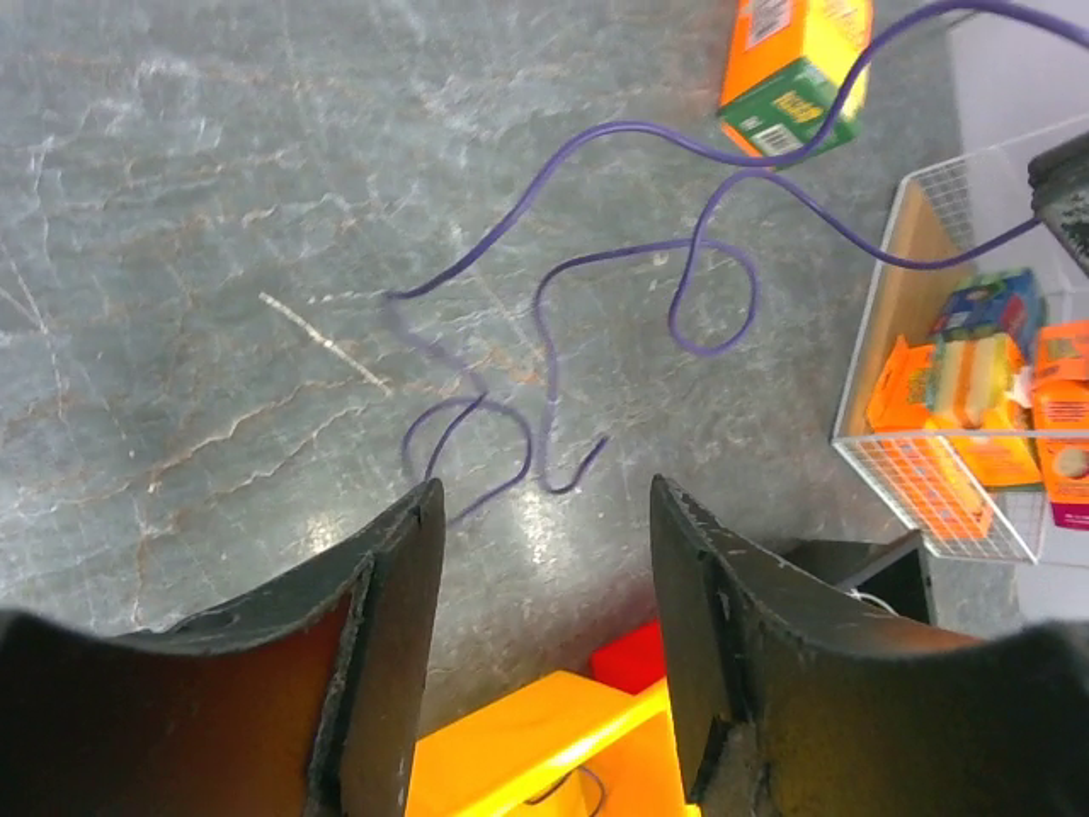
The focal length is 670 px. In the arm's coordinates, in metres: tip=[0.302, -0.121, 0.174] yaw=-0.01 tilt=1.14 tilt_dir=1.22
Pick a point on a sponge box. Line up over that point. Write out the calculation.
Sponge box: pixel (795, 50)
Going straight down, the gripper lands at: (320, 509)
Gap right in the picture: about 0.266 m
Gap up in the picture: about 0.291 m
Picture right, in the arm's axes = (cos(yaw), sin(yaw)) = (cos(-0.01), sin(-0.01)) = (1.000, -0.010)
Picture up, in the arm's axes = (-sin(yaw), cos(yaw)) = (0.010, 1.000)
Move = gap right * picture right + gap up * picture up = 0.266 * (1.000, -0.010) + 0.291 * (0.010, 1.000) = (0.269, 0.288) m
New position = tip + move = (0.302, -0.121) + (0.269, 0.288) = (0.571, 0.167) m
Length of the move = sqrt(0.269^2 + 0.288^2) = 0.394 m
Lined up before moving (within 0.02 m)? 0.394 >= 0.02, so no
